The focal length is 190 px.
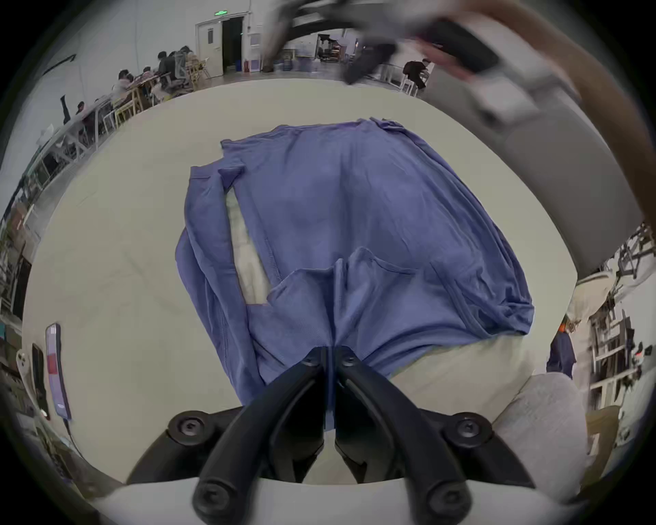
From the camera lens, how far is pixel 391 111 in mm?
540

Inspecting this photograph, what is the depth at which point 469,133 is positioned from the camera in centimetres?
68.9

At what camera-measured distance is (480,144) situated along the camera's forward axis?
2.070 feet

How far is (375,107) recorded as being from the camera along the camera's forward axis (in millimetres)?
538

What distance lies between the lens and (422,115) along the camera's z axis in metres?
0.619

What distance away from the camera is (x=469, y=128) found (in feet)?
2.387

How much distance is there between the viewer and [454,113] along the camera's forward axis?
776 mm

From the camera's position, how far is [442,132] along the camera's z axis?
1.761 feet

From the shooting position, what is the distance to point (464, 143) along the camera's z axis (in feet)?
1.789
